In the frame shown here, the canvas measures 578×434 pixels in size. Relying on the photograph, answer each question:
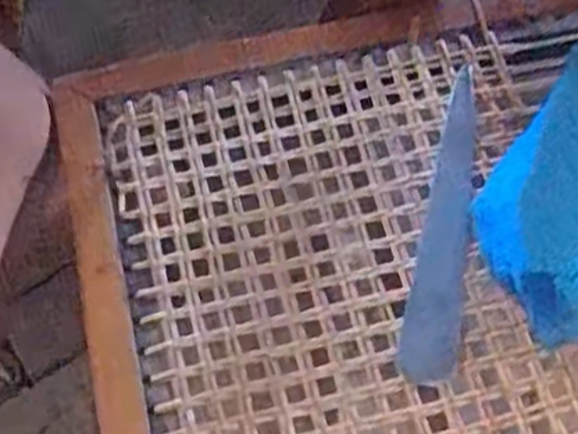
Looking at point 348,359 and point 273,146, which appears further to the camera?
point 273,146

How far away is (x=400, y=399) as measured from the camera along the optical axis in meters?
0.413

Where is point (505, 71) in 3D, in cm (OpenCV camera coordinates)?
(12.2, -8.2, 49.1)

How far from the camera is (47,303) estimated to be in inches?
17.78

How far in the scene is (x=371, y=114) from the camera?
48.2 centimetres

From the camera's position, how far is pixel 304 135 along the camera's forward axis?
476 mm

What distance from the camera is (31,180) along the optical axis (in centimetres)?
46.0

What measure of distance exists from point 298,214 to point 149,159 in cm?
8.8

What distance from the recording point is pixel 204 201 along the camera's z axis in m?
0.460

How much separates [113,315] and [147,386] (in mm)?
41

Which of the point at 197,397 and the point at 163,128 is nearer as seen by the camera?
the point at 197,397

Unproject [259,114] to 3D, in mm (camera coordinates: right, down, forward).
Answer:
(-17, -57, 483)

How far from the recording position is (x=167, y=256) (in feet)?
1.458

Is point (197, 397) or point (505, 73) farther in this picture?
point (505, 73)

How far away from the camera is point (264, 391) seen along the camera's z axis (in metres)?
0.415

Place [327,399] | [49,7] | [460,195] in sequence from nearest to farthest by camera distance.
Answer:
[327,399]
[460,195]
[49,7]

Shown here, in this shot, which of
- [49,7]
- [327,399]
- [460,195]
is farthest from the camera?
[49,7]

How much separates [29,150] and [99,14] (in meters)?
0.749

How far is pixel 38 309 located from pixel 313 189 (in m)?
0.157

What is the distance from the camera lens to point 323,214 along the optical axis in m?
0.457

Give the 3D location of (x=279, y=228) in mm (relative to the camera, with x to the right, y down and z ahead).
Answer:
(-5, 6, 455)

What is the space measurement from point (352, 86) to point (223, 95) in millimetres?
73

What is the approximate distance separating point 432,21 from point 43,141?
23.0 centimetres
